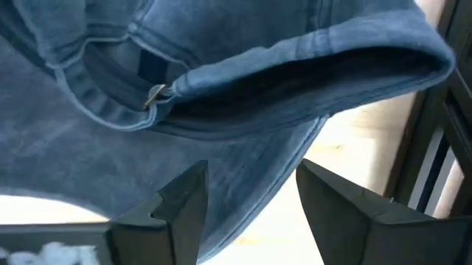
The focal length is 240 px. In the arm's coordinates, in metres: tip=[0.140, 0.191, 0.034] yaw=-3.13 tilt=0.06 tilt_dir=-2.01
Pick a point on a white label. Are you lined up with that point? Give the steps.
White label: pixel (57, 254)
Where the gripper would land: (253, 154)
Gap right in the image ≈ -0.040 m
Gap up in the image ≈ 0.021 m (as if seen from straight overhead; perspective puts the point's pixel below the landing spot)
Image right, in the arm's axes = (cos(yaw), sin(yaw)) = (cos(-3.13), sin(-3.13)) = (-1.000, -0.012)
Image up, in the arm's axes = (-sin(yaw), cos(yaw)) = (0.012, -1.000)
Move = gap right × image right + gap up × image up = -0.040 × (-1.000, -0.012) + 0.021 × (0.012, -1.000) = (0.040, -0.021) m
New position = tip + move = (0.140, 0.191) + (0.040, -0.021) = (0.180, 0.170) m
Length of the move = √(0.040² + (-0.021)²) = 0.045 m
Lined up (within 0.02 m)? 0.045 ≥ 0.02, so no
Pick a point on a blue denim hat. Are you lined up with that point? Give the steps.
Blue denim hat: pixel (276, 62)
Where the gripper would land: (253, 154)
Gap right in the image ≈ 0.007 m
Gap up in the image ≈ 0.048 m
Image right, in the arm's axes = (cos(yaw), sin(yaw)) = (cos(-3.13), sin(-3.13)) = (-1.000, -0.012)
Image up, in the arm's axes = (-sin(yaw), cos(yaw)) = (0.012, -1.000)
Move = gap right × image right + gap up × image up = 0.007 × (-1.000, -0.012) + 0.048 × (0.012, -1.000) = (-0.006, -0.048) m
New position = tip + move = (0.140, 0.191) + (-0.006, -0.048) = (0.134, 0.143) m
Length of the move = √((-0.006)² + (-0.048)²) = 0.048 m
Lined up (within 0.02 m)? 0.048 ≥ 0.02, so no
